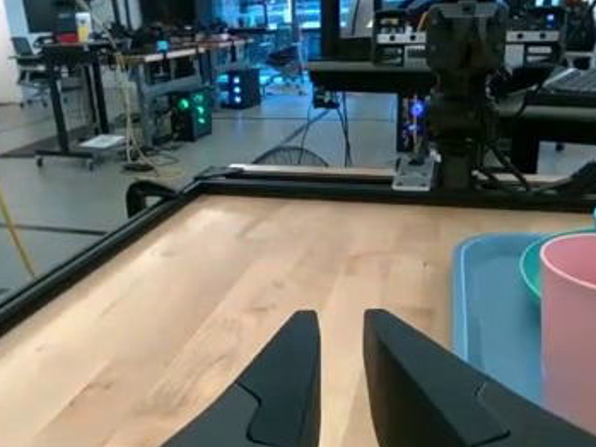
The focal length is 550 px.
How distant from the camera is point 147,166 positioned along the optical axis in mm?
3558

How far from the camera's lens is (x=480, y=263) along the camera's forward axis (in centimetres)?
53.7

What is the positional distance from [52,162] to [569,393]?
13.485 ft

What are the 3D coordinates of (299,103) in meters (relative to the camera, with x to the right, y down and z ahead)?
(0.011, -1.041, 4.810)

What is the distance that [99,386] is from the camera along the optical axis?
15.02 inches

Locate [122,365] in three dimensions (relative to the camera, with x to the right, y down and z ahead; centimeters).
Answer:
(-13.0, 10.5, 40.3)

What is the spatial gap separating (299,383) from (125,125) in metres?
4.226

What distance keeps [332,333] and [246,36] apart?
4.592 m

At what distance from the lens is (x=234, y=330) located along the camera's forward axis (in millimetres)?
448

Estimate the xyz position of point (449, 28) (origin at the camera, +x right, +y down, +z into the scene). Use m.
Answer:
(0.141, -0.182, 0.520)

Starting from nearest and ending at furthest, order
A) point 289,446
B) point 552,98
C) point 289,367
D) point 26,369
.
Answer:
point 289,446, point 289,367, point 26,369, point 552,98

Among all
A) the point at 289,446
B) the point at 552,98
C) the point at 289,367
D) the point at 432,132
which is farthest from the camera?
the point at 552,98

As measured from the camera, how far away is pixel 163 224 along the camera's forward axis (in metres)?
0.685

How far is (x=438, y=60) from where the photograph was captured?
1.785 ft

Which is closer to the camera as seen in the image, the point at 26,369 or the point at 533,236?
the point at 26,369

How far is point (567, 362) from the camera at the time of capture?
30.1 cm

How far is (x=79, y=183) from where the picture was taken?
339.6 cm

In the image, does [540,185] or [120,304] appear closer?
[120,304]

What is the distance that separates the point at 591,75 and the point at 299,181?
724mm

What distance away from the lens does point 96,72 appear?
3836mm

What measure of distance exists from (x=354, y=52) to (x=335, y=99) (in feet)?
0.360

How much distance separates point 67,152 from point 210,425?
3.976 meters

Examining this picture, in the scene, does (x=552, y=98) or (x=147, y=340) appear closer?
(x=147, y=340)
